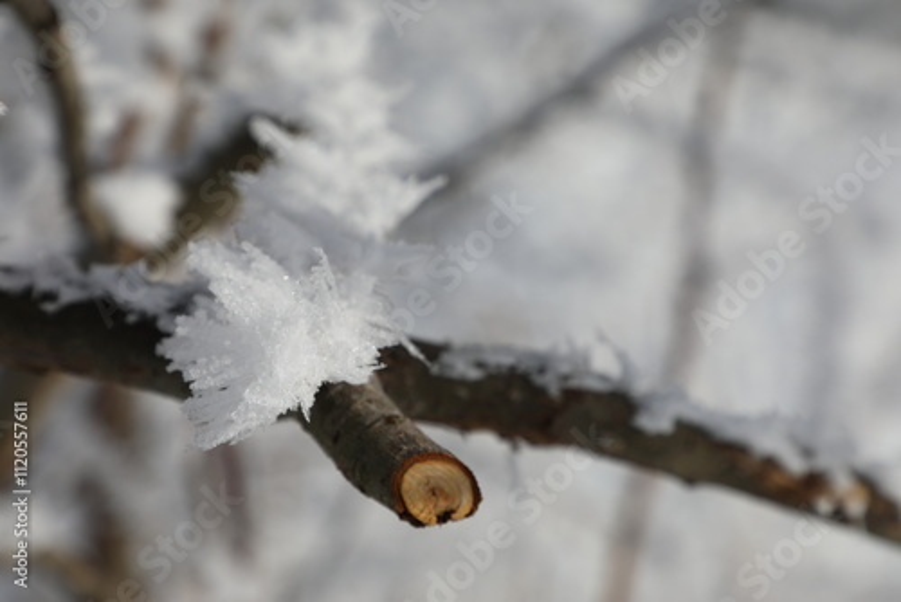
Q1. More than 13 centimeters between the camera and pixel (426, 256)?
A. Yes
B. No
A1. A. Yes

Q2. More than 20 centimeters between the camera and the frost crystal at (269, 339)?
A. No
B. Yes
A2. A. No

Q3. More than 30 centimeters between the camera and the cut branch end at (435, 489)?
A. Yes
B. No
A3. B. No

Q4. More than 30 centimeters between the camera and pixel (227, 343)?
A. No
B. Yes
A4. A. No

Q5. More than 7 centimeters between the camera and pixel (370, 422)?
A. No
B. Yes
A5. B. Yes

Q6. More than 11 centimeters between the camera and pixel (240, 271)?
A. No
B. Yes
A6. B. Yes

